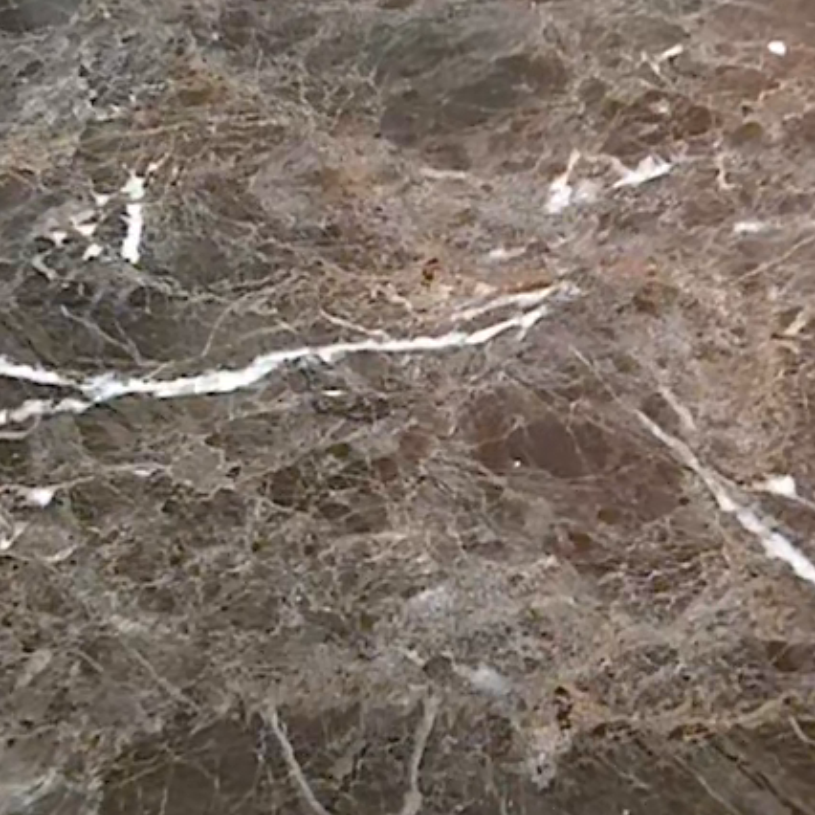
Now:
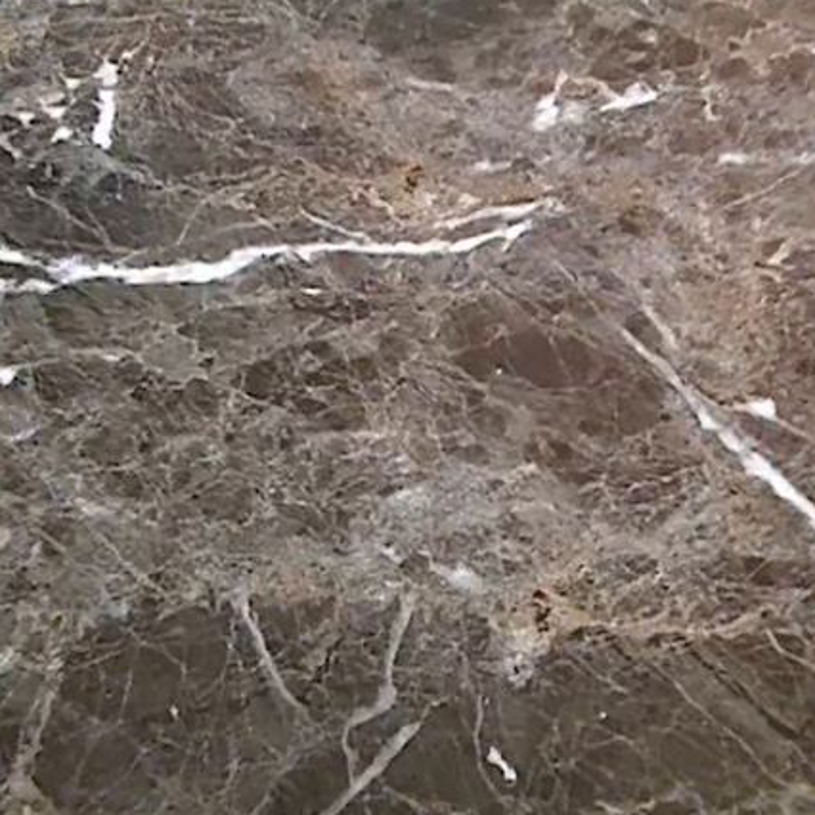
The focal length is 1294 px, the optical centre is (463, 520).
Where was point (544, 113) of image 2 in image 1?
[558, 195]
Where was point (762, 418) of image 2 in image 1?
[782, 496]
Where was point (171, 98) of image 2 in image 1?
[195, 207]
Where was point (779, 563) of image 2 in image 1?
[802, 646]
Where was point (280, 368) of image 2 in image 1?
[303, 473]
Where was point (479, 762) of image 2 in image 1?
out of view
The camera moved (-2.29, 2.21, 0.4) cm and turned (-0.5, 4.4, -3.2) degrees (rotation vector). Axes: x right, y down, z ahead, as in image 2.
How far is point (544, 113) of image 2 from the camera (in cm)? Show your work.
Same point in image 1: (558, 195)
Lens distortion: small, but non-square pixels can throw off triangulation
Estimated depth ≈ 43.2 cm
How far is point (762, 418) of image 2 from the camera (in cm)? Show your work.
Same point in image 1: (782, 496)
Lens distortion: small
Without the rotation = (782, 496) rotated by (0.5, -4.4, 3.2) degrees = (680, 500)
Parallax in x = 680 − 762 = -82 px
Pixels from centre = 680 − 463 = 217 px
Depth = (focal length × move right − pixels from centre × move ahead) ÷ parallax = (1294 × (-2.29) − 217 × 0.4) ÷ (-82) = (-2963.26 − 86.8) ÷ (-82) = -3050.06 ÷ (-82) = 37.2 cm
